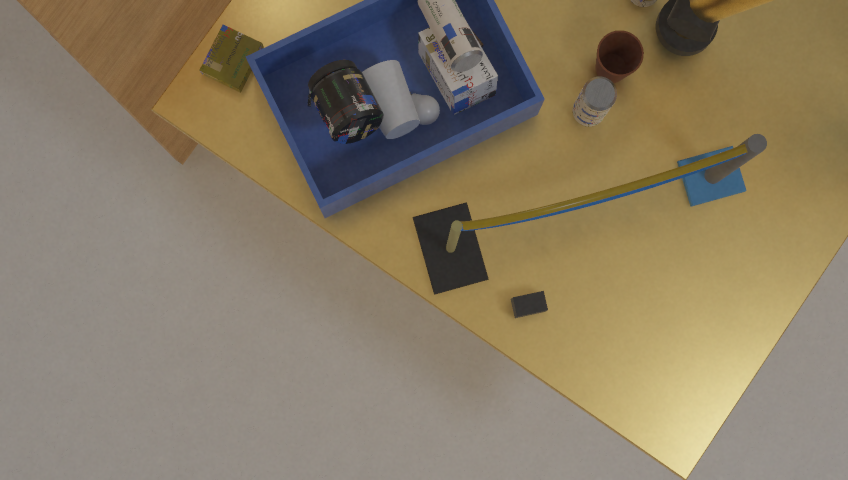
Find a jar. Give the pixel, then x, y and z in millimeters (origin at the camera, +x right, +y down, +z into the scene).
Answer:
[345,102], at (-116, -203, 2056)

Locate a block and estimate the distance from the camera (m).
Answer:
[529,304], 2.157 m

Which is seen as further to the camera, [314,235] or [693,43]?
[314,235]

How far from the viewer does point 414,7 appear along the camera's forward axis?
225.1cm

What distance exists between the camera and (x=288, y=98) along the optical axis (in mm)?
2232

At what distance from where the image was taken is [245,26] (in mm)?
2248

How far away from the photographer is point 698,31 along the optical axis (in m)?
2.118

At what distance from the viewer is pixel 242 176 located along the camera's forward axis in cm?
303.4

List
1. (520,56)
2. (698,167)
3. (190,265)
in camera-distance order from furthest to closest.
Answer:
(190,265)
(520,56)
(698,167)

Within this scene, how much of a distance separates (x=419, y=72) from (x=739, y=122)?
521 millimetres

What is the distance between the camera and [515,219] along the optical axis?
200.2 centimetres

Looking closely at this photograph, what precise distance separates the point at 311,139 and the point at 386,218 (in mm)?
175

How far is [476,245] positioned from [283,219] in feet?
3.002

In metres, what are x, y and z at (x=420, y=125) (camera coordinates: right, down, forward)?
(-0.006, -0.184, 2.230)

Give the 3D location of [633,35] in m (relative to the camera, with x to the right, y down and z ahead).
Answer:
(0.324, -0.317, 2.154)

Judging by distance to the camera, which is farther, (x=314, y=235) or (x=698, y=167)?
(x=314, y=235)

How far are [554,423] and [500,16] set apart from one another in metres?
1.136

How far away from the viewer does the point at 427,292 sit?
2203mm

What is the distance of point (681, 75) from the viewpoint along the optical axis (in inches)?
88.44
